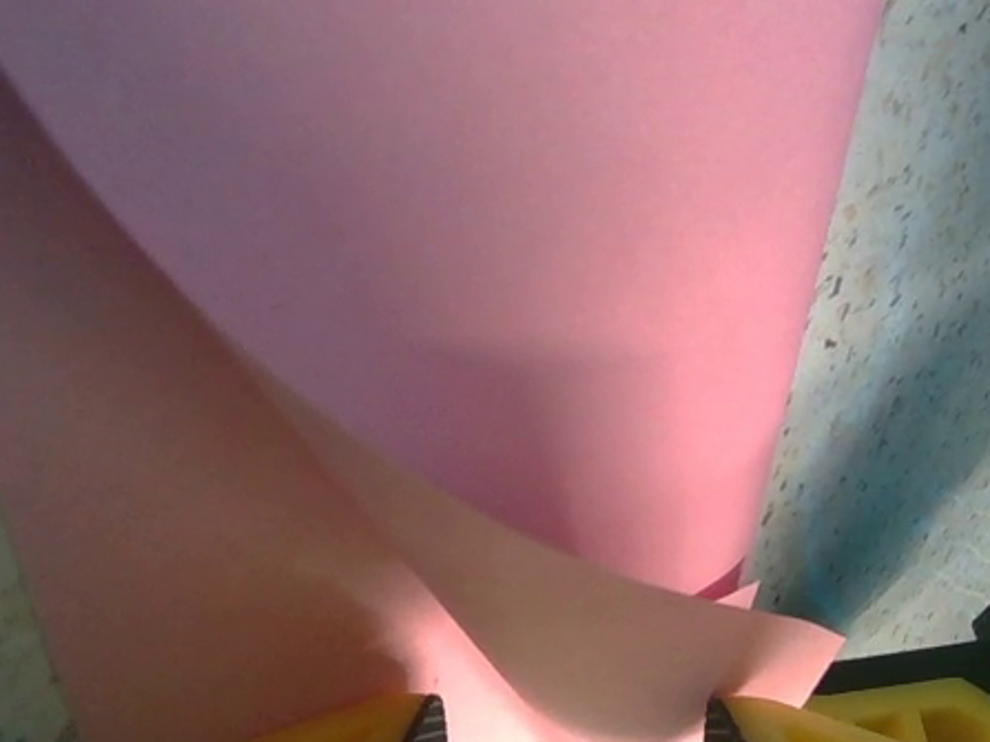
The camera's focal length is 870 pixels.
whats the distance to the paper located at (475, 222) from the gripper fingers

It's 5.6 cm.

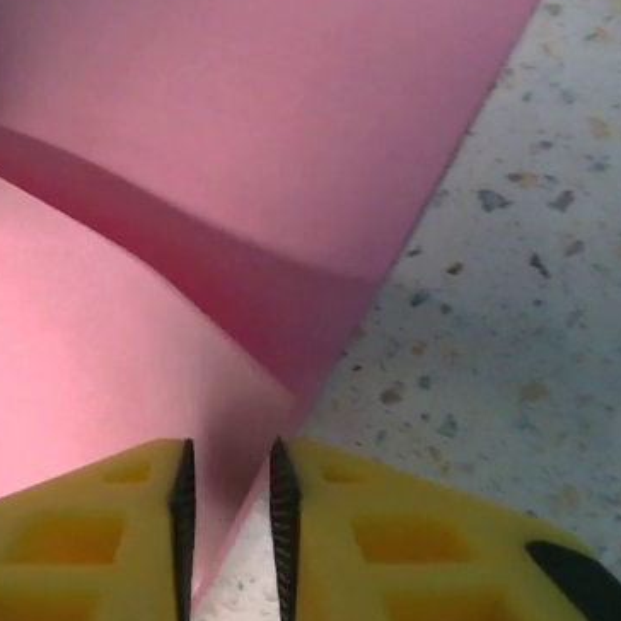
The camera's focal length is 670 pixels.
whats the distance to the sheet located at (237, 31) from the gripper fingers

It's 6.9 cm.

